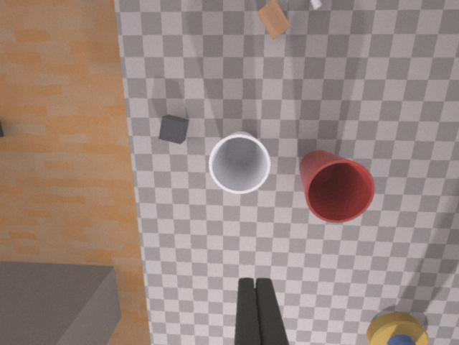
[request] Give me the fingertip distance to the block at (x=273, y=19). Give it in cm. Answer in a sentence.
[reply] Measured at the fingertips, my distance to the block at (x=273, y=19) is 30 cm.
[request] How much do the fingers need to go left or right to get in line with the cube at (x=173, y=129), in cm? Answer in a sentence.
[reply] Laterally, the cube at (x=173, y=129) lies away from the gripper tips by 8 cm to the left.
[request] Should you shift left or right to be lined up with the cup at (x=336, y=186)? Answer in a sentence.
[reply] To bring the tool in line with the cup at (x=336, y=186), nudge it right.
